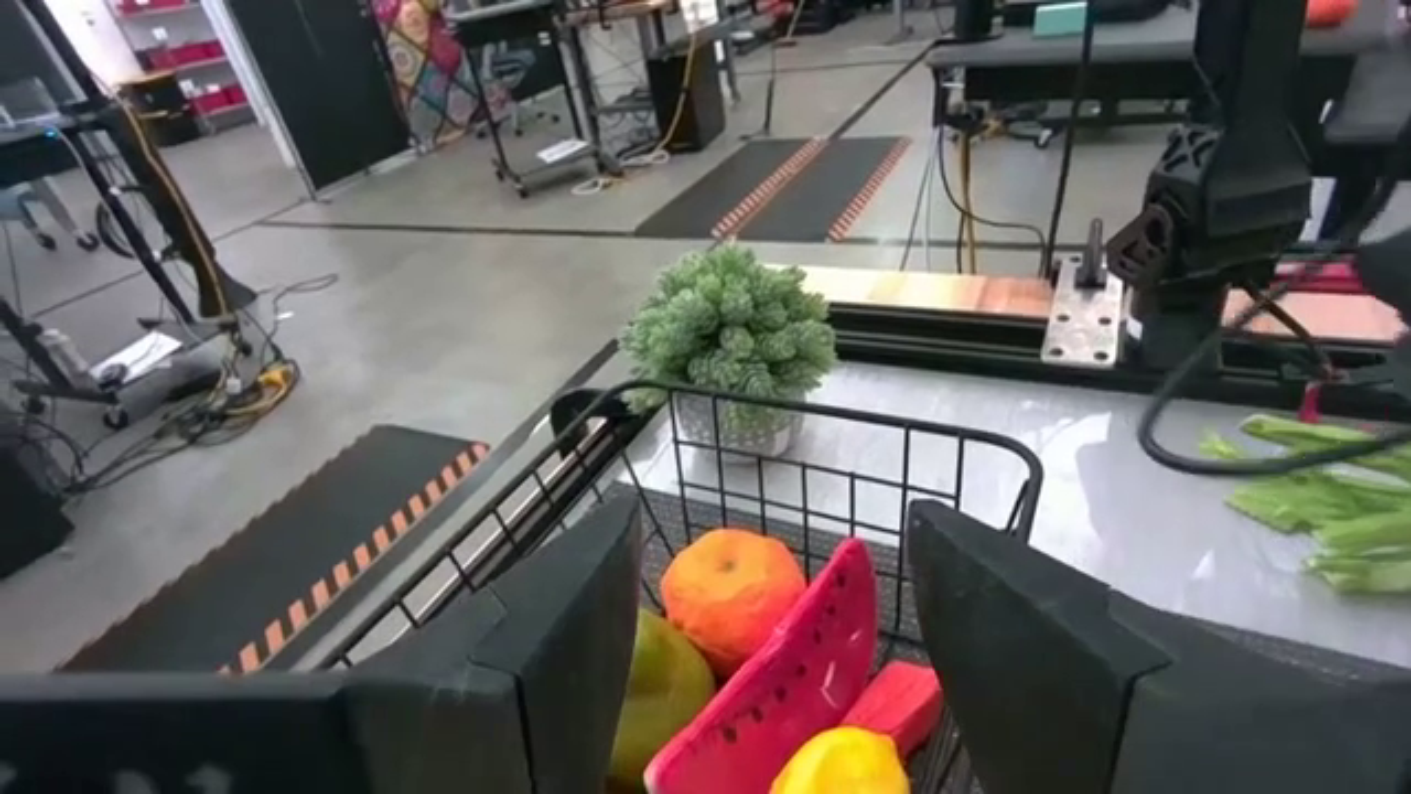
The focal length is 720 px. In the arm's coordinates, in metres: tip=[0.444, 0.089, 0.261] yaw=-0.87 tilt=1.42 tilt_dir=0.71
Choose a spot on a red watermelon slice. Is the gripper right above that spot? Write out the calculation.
Red watermelon slice: at (790, 693)
Spot straight below the gripper: below the picture
Offset right in the picture ≈ 0.000 m
Offset up in the picture ≈ 0.120 m
Picture right, in the arm's axes = (cos(yaw), sin(yaw)) = (cos(-0.87), sin(-0.87)) = (0.645, -0.764)
Picture up, in the arm's axes = (-sin(yaw), cos(yaw)) = (0.764, 0.645)
Move = offset right × picture right + offset up × picture up = 0.000 × (0.645, -0.764) + 0.120 × (0.764, 0.645) = (0.092, 0.077) m
New position = tip + move = (0.444, 0.089) + (0.092, 0.077) = (0.536, 0.166) m
Length of the move = √(0.092² + 0.077²) = 0.120 m
Lined up (within 0.02 m)? 0.120 ≥ 0.02, so no
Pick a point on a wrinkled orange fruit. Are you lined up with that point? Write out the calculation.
Wrinkled orange fruit: at (733, 583)
Spot straight below the gripper: below the picture
Offset right in the picture ≈ -0.021 m
Offset up in the picture ≈ 0.175 m
Picture right, in the arm's axes = (cos(yaw), sin(yaw)) = (cos(-0.87), sin(-0.87)) = (0.645, -0.764)
Picture up, in the arm's axes = (-sin(yaw), cos(yaw)) = (0.764, 0.645)
Move = offset right × picture right + offset up × picture up = -0.021 × (0.645, -0.764) + 0.175 × (0.764, 0.645) = (0.120, 0.129) m
New position = tip + move = (0.444, 0.089) + (0.120, 0.129) = (0.564, 0.218) m
Length of the move = √(0.120² + 0.129²) = 0.176 m
Lined up (within 0.02 m)? 0.176 ≥ 0.02, so no
